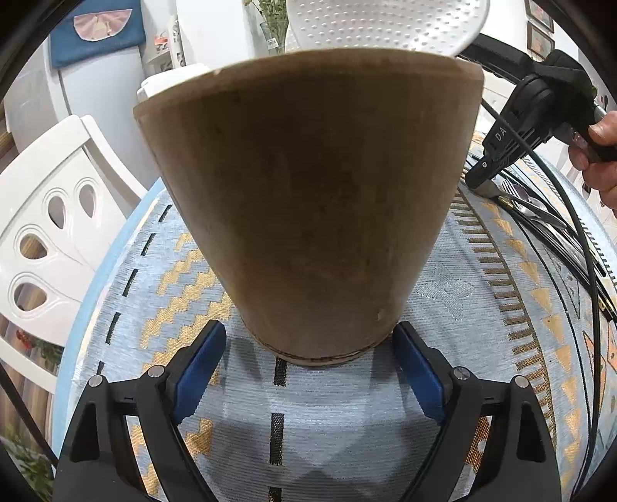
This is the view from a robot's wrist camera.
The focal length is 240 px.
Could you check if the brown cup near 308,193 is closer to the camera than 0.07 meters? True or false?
True.
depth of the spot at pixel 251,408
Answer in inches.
Approximately 3.8 inches.
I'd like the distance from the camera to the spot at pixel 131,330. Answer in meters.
Approximately 0.124 meters.
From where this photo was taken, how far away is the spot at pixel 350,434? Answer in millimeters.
Approximately 86 millimeters.
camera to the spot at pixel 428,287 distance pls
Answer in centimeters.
Approximately 13.6 centimeters.
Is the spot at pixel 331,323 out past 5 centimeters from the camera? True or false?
True.
